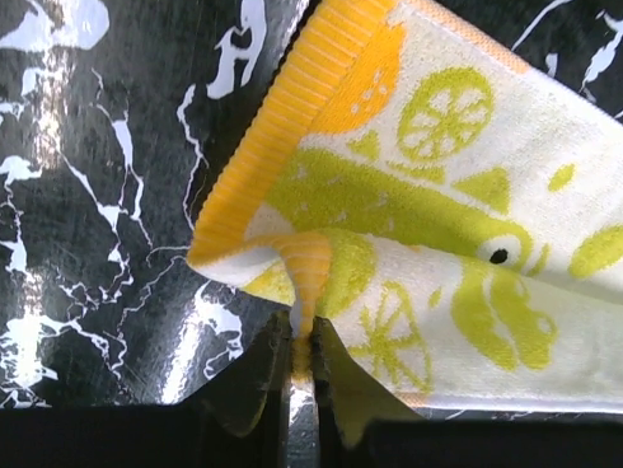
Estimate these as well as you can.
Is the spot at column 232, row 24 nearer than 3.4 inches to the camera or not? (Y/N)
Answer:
N
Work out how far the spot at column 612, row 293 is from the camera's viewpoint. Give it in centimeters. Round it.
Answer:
26 centimeters
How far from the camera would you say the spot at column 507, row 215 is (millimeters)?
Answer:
215 millimeters
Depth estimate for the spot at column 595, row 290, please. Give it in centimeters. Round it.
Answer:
25 centimeters
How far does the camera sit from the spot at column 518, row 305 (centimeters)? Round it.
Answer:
22 centimeters
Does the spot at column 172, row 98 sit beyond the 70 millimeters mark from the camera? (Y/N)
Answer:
Y
